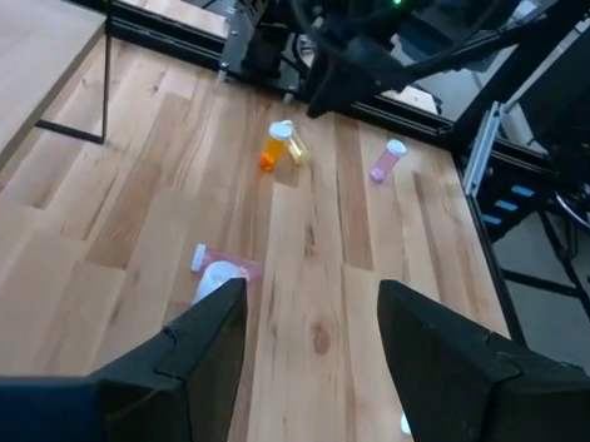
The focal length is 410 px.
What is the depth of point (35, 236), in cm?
36.6
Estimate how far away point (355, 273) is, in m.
0.468
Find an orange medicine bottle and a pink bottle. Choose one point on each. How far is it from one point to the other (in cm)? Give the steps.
Orange medicine bottle: at (276, 145), depth ≈ 50.4 cm
Pink bottle: at (396, 148), depth ≈ 54.8 cm
Gap across the image ≈ 16.2 cm
Depth gap = 54.8 - 50.4 = 4.4 cm
Total distance = √(gap across the image² + depth gap²) = √(16.2² + 4.4²) = 16.8 cm
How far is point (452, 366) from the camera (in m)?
0.069
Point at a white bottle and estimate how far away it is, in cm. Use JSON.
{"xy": [214, 269], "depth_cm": 33.7}
